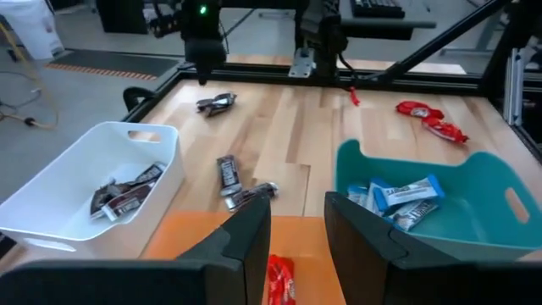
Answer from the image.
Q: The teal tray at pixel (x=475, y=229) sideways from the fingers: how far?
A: 24.3 centimeters right
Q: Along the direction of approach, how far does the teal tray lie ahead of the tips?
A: 19.3 centimeters
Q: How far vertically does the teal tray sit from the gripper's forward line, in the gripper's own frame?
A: 14.8 centimeters down
